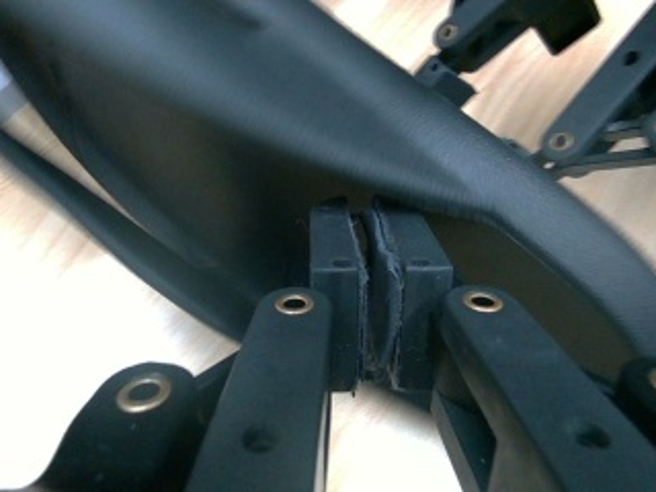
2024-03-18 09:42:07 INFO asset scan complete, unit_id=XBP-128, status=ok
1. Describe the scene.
A dark gripper with two padded jaws is closed on the edge of a smooth, dark, curved object. Light wood-grain surface shows behind it, and parts of another dark jointed mechanism are visible at the top right.
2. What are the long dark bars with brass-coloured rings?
They are the linkage arms of a gripper.
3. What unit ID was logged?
XBP-128
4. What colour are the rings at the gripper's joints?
They are a brassy gold colour.
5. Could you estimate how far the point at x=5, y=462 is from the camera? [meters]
0.144 m
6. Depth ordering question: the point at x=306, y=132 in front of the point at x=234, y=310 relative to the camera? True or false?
true
